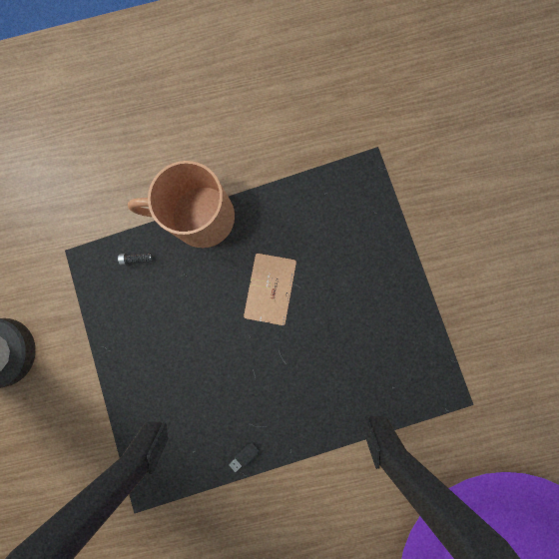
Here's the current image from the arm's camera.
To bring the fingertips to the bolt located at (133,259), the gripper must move 18.2 centimeters to the left, 1.9 centimeters up and 31.3 centimeters forward.
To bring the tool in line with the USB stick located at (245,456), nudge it left.
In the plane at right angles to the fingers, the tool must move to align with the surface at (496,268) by 28.3 centimeters to the right and 1.0 centimeters up.
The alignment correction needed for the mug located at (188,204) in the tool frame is 11.4 centimeters to the left and 8.7 centimeters up.
